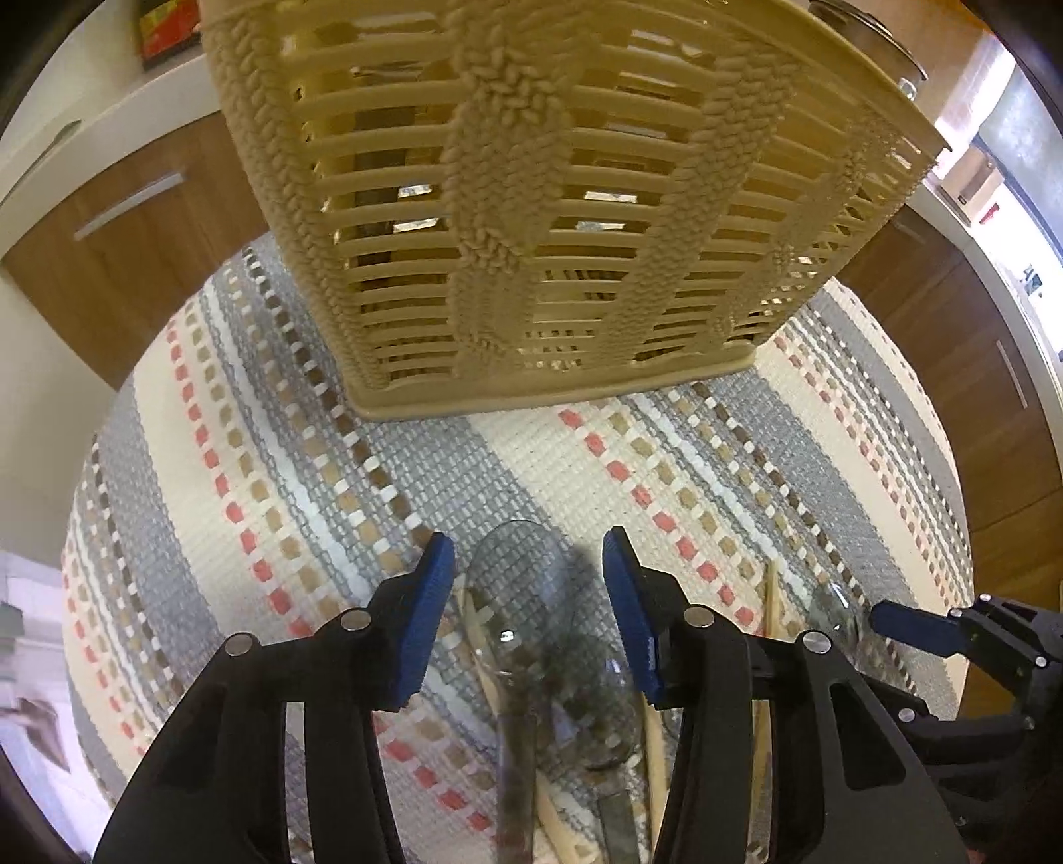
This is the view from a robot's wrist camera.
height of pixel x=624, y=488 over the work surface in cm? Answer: 0.0 centimetres
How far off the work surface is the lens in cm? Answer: 13.6 centimetres
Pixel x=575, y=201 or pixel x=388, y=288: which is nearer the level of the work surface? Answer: pixel x=388, y=288
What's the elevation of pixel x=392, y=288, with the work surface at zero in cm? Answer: 6.5 centimetres
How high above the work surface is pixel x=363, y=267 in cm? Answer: 7.3 centimetres
